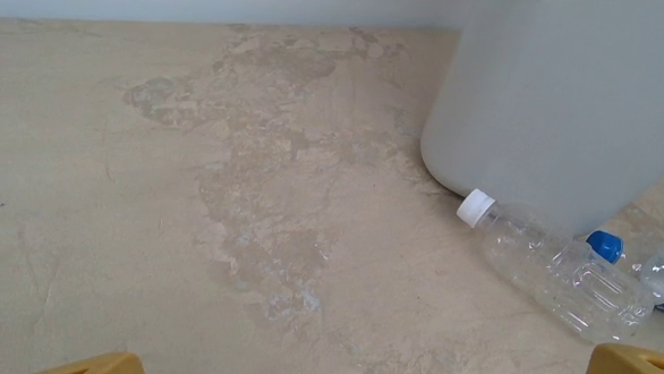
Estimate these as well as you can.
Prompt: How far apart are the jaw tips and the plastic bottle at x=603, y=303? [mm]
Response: 322

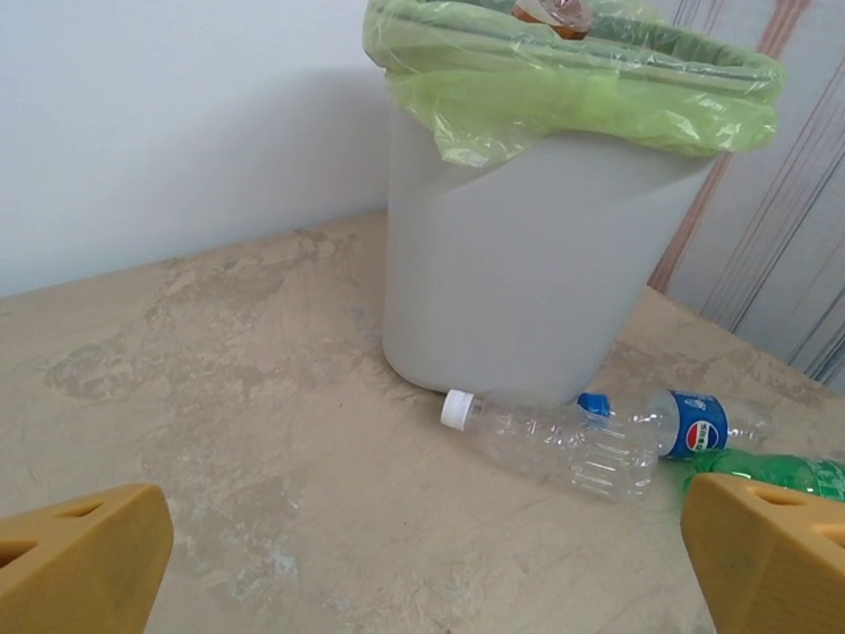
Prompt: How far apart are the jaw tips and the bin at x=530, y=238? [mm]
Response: 273

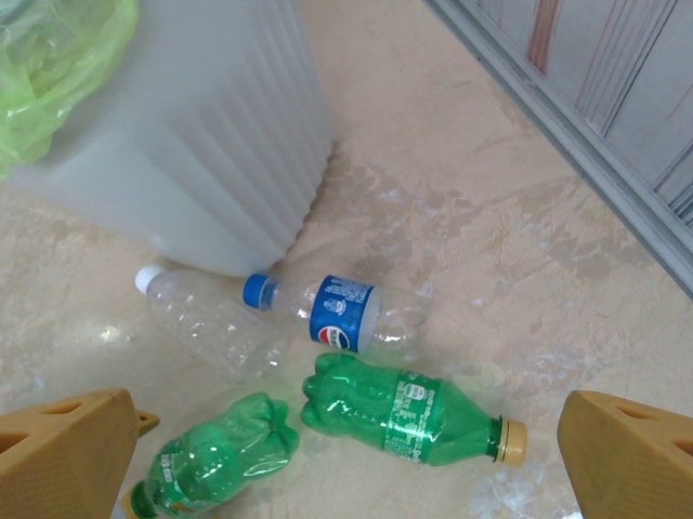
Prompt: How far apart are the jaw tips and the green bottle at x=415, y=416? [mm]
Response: 213

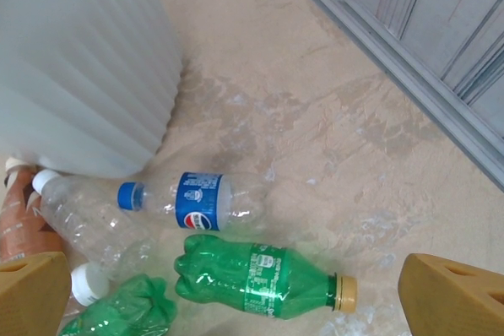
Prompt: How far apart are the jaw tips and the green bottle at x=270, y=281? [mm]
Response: 199

